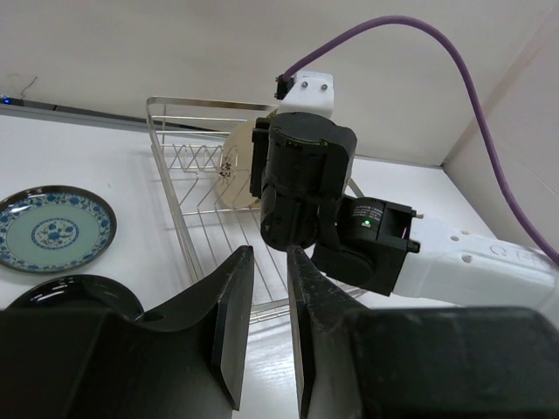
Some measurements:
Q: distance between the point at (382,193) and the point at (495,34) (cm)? 43.6
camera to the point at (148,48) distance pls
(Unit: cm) 58.5
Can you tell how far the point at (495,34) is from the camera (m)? 0.762
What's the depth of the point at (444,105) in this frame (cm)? 87.9
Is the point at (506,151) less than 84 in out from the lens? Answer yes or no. Yes.
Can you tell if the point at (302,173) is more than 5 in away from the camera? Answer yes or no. Yes.
